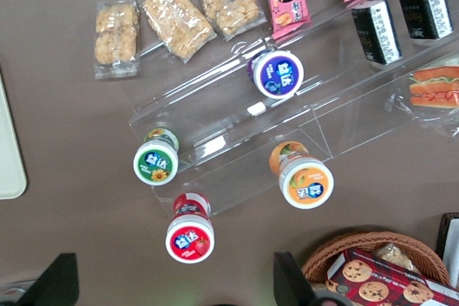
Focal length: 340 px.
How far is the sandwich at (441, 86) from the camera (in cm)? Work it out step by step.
Actual span ≈ 4.5 cm
Edge pixels: (441, 67), (441, 107)
Span in the image = 107 - 67 = 40 px
Distance = focal length * actual span / span in the image = 340 * 4.5 / 40 = 38.2 cm
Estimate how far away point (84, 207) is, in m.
0.62
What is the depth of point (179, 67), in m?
0.54
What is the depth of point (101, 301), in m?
0.67
